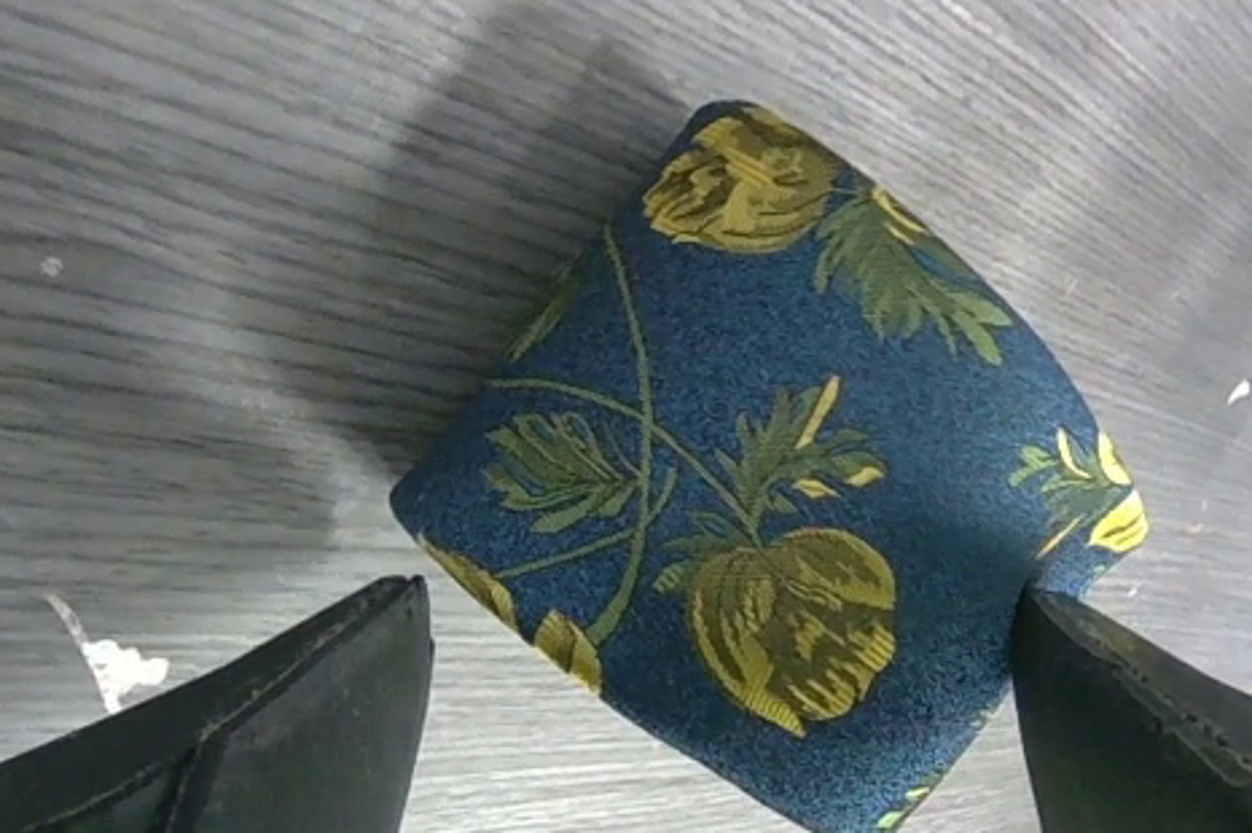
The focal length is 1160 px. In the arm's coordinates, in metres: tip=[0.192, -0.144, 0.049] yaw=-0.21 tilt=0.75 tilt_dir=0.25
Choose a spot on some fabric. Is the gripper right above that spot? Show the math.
Fabric: at (764, 476)
Spot straight below the gripper: (716, 611)
Error right in the image ~ -0.002 m
Error up in the image ~ 0.028 m
Image right, in the arm's axes = (cos(yaw), sin(yaw)) = (cos(-0.21), sin(-0.21)) = (0.978, -0.208)
Image up, in the arm's axes = (-sin(yaw), cos(yaw)) = (0.208, 0.978)
Move = error right * image right + error up * image up = -0.002 * (0.978, -0.208) + 0.028 * (0.208, 0.978) = (0.004, 0.028) m
Target = tip + move = (0.192, -0.144) + (0.004, 0.028) = (0.196, -0.116) m
Length of the move = sqrt(0.004**2 + 0.028**2) = 0.028 m
Lined up (within 0.02 m)? 0.028 >= 0.02, so no
